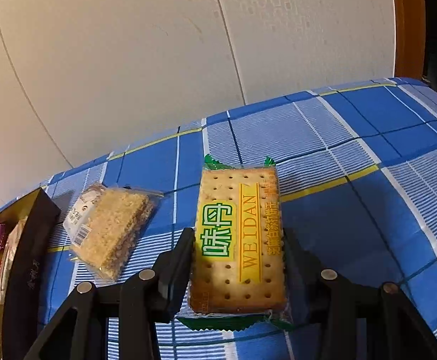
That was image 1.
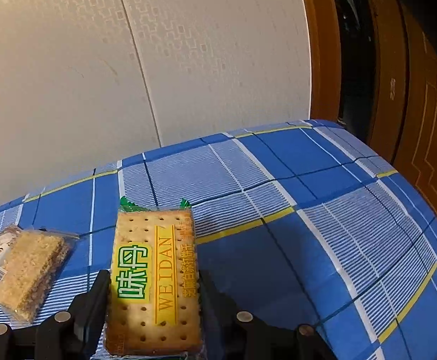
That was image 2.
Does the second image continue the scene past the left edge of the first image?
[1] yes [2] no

[2]

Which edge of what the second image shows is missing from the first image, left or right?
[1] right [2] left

[1]

